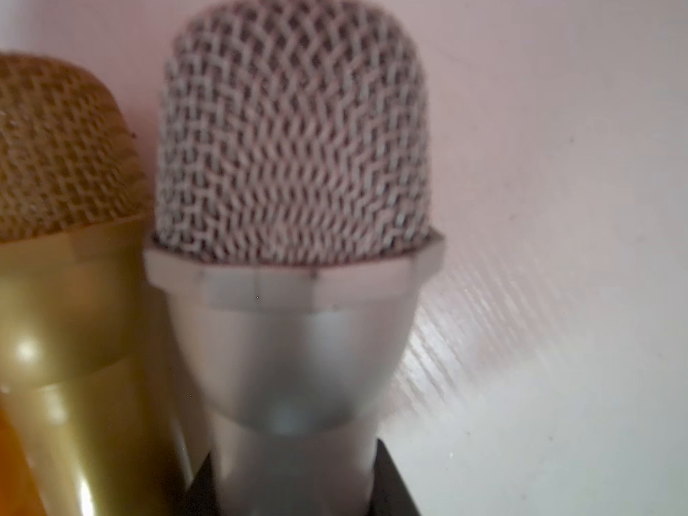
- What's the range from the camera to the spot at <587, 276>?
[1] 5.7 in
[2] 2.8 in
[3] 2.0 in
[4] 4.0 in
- 4
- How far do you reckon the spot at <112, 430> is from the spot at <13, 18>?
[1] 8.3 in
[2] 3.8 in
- 2
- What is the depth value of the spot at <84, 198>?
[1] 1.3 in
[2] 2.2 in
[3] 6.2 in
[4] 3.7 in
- 2
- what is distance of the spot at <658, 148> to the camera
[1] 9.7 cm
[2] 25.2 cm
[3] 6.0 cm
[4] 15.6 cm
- 1
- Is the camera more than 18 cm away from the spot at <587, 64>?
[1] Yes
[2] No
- 2
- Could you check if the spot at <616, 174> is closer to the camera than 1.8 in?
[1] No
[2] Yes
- 1
